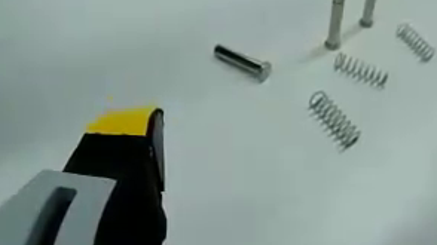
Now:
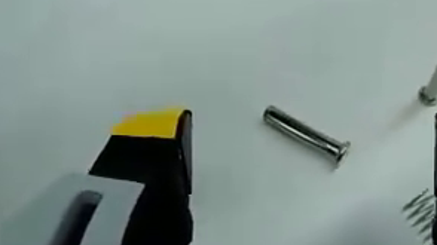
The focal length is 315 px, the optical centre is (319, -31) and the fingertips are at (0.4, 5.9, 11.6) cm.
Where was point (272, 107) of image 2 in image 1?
[219, 45]
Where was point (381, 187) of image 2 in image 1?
[292, 94]
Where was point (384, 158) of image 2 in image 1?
[295, 78]
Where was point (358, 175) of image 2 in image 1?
[276, 87]
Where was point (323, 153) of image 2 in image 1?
[251, 71]
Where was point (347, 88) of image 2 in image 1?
[273, 39]
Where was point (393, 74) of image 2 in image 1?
[307, 32]
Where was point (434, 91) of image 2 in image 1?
[334, 39]
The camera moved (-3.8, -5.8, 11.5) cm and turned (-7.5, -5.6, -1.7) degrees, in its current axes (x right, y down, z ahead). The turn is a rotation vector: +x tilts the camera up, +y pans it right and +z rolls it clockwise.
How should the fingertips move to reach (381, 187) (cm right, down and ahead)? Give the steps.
Same point in image 1: (292, 94)
Lens distortion: too large to triangulate
Estimated depth ~ 15.5 cm
Right of the camera ~ 3.8 cm
Down from the camera ~ 13.2 cm
From the fingertips = (right, down, depth) - fingertips = (3.8, 13.2, 15.5) - (0.4, 5.9, 11.6) = (3.4, 7.3, 3.9) cm
Is that point where the fingertips would close? no
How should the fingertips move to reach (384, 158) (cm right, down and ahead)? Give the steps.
Same point in image 1: (295, 78)
Lens distortion: too large to triangulate
Estimated depth ~ 17.3 cm
Right of the camera ~ 4.2 cm
Down from the camera ~ 12.1 cm
From the fingertips = (right, down, depth) - fingertips = (4.2, 12.1, 17.3) - (0.4, 5.9, 11.6) = (3.8, 6.2, 5.7) cm
Is that point where the fingertips would close? no
